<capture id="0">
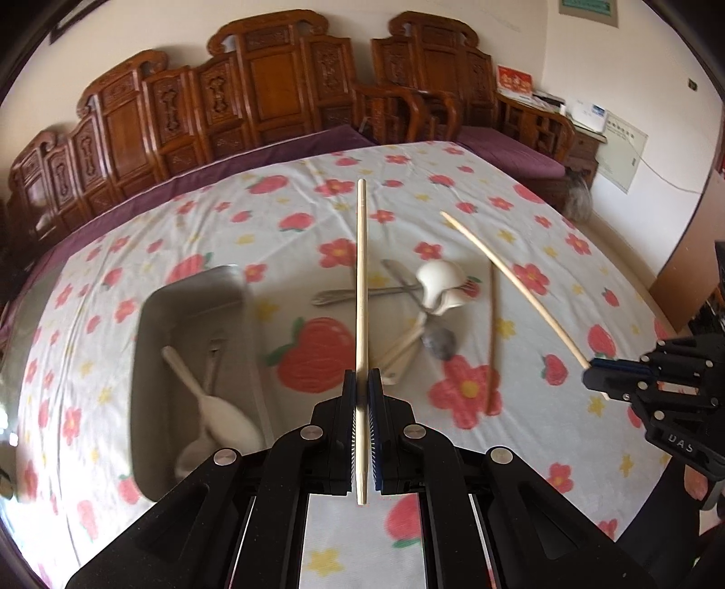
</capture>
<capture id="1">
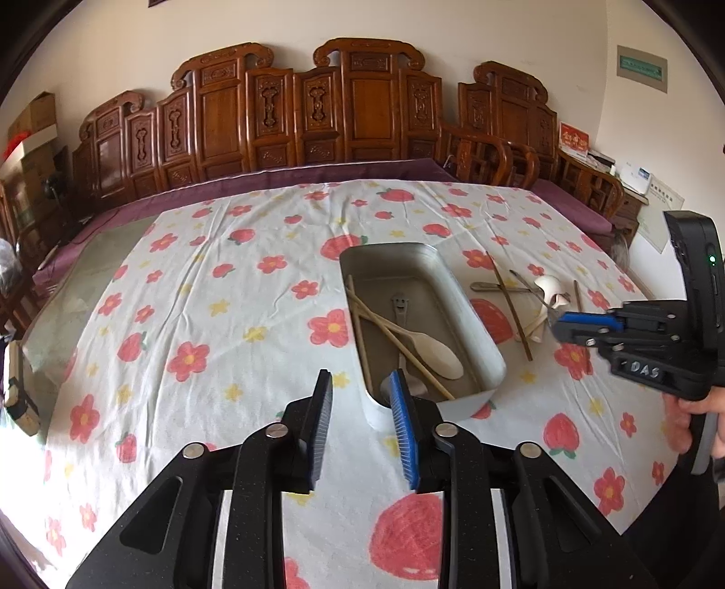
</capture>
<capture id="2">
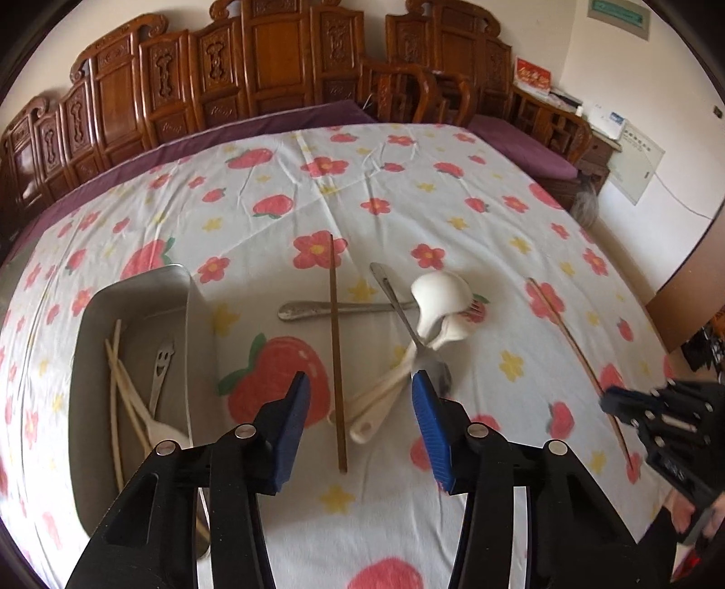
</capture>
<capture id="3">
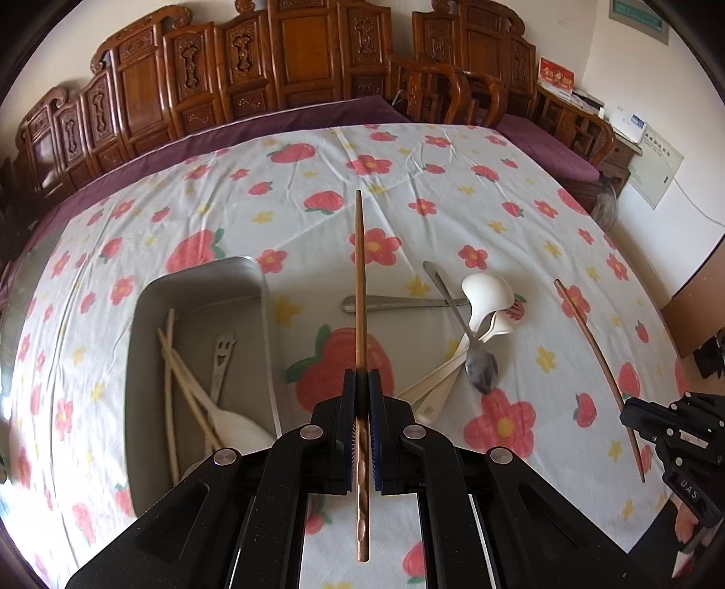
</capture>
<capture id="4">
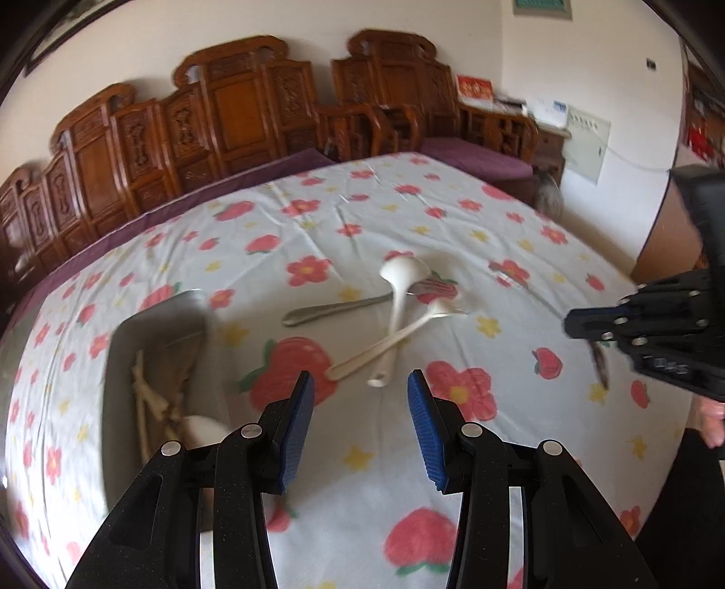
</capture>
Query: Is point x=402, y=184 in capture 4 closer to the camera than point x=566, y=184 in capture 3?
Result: Yes
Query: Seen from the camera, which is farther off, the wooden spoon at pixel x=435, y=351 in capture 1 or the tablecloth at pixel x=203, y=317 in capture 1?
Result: tablecloth
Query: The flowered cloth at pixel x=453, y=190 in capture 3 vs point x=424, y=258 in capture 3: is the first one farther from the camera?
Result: Yes
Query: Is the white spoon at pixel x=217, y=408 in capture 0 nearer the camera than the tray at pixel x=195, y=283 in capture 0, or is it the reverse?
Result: white spoon
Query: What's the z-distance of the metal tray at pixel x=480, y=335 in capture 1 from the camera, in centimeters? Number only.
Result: 24.6
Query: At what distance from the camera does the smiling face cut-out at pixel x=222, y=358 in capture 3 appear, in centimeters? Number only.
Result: 21.5
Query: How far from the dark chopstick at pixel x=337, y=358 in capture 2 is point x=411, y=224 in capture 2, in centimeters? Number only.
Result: 17.9
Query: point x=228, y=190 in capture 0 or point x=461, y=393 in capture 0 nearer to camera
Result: point x=461, y=393 in capture 0
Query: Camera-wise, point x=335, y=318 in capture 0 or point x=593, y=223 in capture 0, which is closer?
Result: point x=335, y=318 in capture 0
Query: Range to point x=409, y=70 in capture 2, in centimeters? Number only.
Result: 53.2
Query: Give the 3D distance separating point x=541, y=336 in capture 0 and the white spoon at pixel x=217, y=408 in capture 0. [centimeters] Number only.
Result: 31.7
